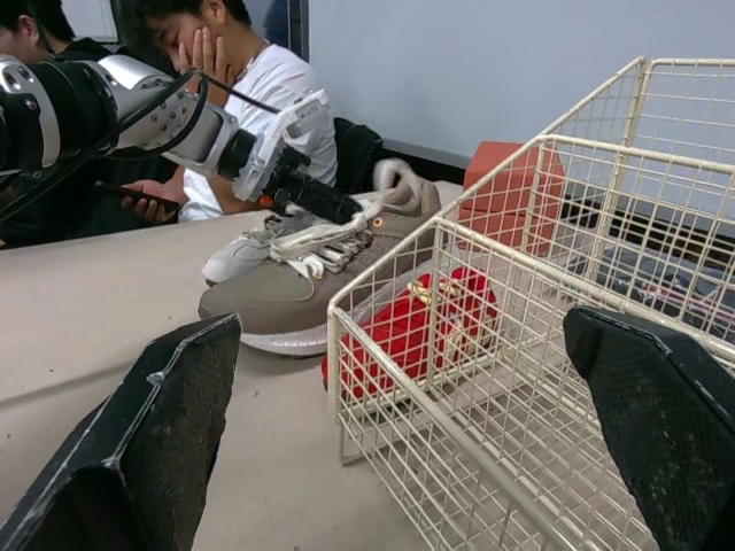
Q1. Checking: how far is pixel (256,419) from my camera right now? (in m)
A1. 0.286 metres.

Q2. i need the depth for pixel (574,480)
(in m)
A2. 0.246 metres.

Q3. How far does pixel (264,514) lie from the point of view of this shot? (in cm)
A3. 22.8 centimetres.

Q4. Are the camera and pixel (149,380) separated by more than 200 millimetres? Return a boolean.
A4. False

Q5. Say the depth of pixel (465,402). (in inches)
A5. 11.5 inches.

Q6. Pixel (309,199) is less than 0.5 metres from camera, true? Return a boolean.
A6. True

